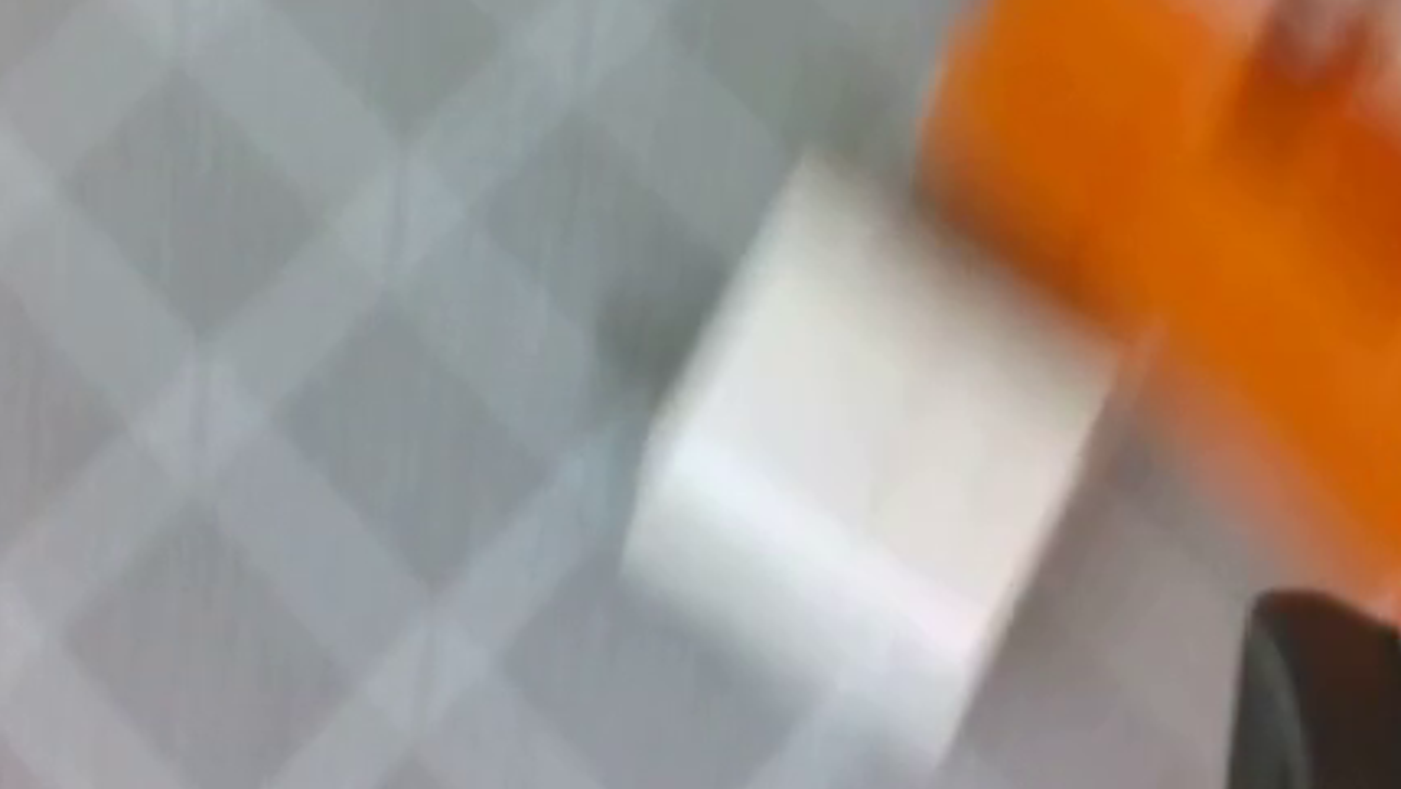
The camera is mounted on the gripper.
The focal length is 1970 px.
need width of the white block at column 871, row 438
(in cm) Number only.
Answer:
5.3
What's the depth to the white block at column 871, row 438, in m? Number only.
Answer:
0.268
